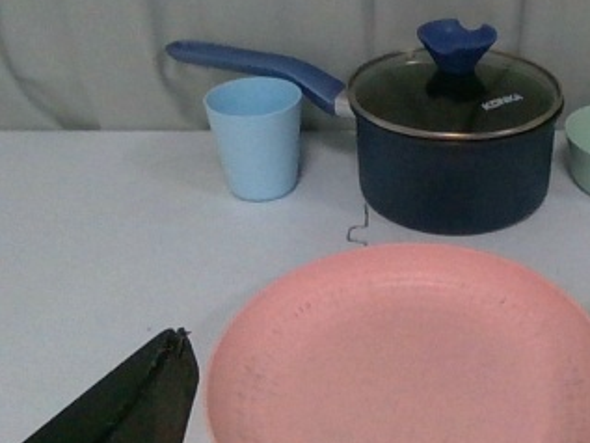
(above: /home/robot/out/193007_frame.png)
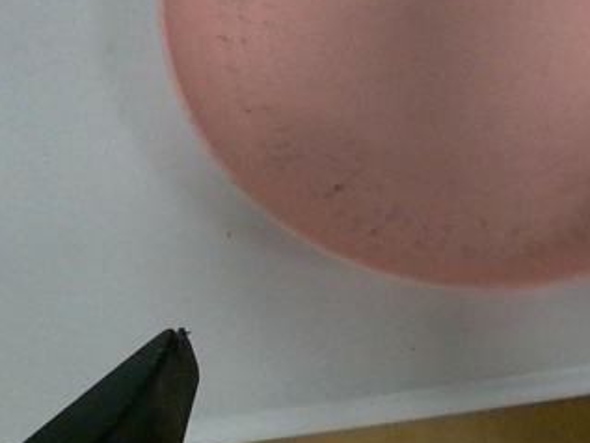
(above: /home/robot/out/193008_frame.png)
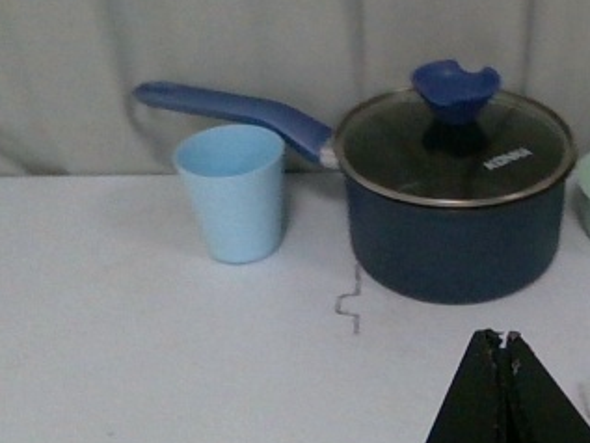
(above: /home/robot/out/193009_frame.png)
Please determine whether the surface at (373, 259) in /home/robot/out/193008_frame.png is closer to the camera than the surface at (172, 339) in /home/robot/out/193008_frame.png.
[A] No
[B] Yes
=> [A]
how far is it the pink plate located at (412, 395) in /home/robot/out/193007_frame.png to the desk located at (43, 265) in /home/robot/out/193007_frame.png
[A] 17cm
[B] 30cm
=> [B]
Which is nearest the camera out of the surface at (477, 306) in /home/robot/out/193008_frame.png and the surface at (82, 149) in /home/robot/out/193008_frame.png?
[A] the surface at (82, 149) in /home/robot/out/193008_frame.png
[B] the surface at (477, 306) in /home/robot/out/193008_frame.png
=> [B]
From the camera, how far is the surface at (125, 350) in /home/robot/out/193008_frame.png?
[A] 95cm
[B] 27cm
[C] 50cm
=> [B]
